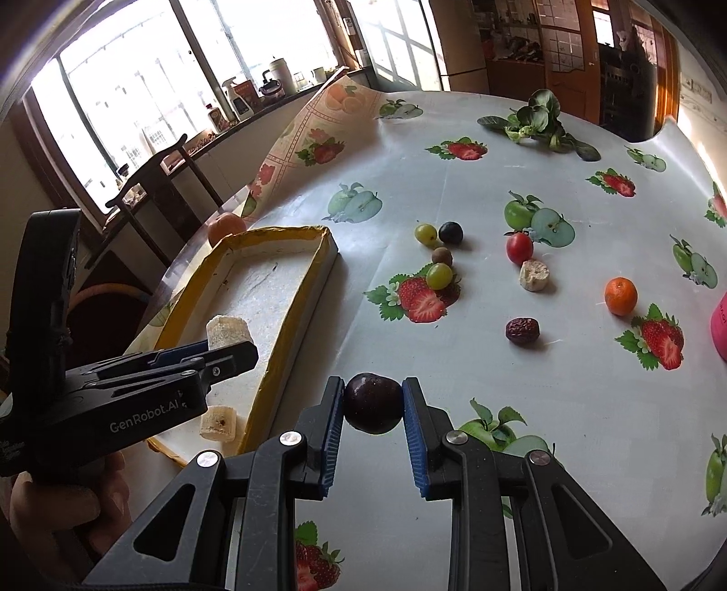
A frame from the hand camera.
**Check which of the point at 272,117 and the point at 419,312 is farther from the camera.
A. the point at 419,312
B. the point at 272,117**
B

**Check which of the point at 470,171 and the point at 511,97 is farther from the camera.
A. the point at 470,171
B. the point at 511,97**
B

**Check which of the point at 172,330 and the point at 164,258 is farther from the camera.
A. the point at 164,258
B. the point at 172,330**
A

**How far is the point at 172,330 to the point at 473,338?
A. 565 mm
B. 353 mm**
B

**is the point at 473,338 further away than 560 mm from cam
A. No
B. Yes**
A

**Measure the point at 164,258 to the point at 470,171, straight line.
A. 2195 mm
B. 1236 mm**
B

